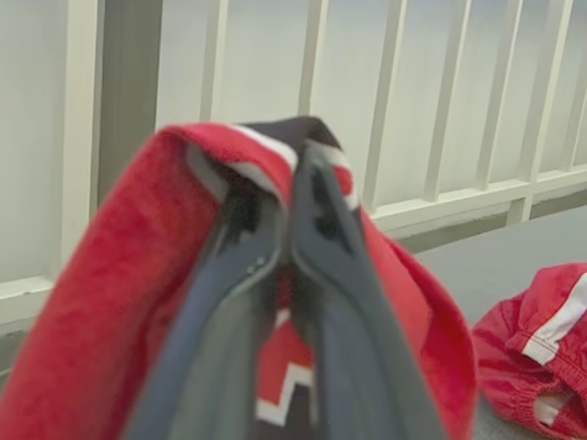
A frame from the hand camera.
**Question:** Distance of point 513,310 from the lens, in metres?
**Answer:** 0.547 m.

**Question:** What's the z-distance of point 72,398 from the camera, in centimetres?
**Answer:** 8.1 cm.

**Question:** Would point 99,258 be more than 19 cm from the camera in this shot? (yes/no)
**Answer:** No.

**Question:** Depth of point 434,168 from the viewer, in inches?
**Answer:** 51.4 in.

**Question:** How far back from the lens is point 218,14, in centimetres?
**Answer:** 80.2 cm.

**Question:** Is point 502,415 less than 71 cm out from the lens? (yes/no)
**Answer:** Yes.

